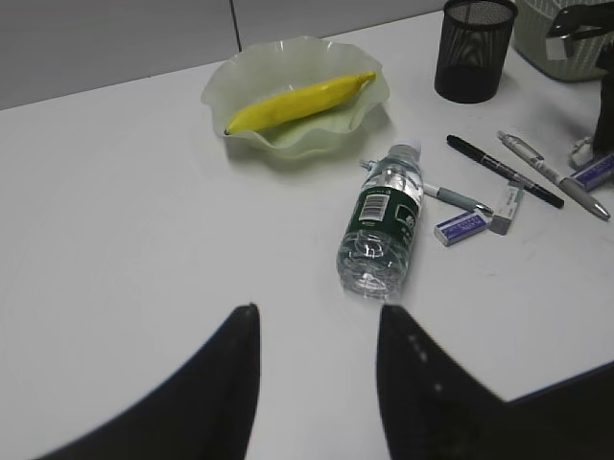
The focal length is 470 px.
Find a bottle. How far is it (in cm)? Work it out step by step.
Location: (378, 239)
Endpoints: (353, 210), (415, 224)
Size in pixels = √((415 − 353)² + (224 − 210)²) = 64 px
Physical size ≈ 5.5 cm
Distance = focal length × physical size / size in pixels = 470 × 5.5 / 64 = 40.4 cm
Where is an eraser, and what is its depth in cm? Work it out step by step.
Location: (467, 224)
Endpoints: (437, 237), (484, 216)
Size in pixels = √((484 − 437)² + (237 − 216)²) = 51 px
Physical size ≈ 5.1 cm
Distance = focal length × physical size / size in pixels = 470 × 5.1 / 51 = 47.0 cm
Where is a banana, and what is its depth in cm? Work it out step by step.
Location: (305, 101)
Endpoints: (226, 125), (363, 84)
Size in pixels = √((363 − 226)² + (125 − 84)²) = 143 px
Physical size ≈ 17.0 cm
Distance = focal length × physical size / size in pixels = 470 × 17.0 / 143 = 55.9 cm
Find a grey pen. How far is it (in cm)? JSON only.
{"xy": [510, 141], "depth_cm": 53.0}
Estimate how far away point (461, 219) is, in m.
0.45
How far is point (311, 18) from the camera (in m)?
0.70
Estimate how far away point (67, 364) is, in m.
0.39
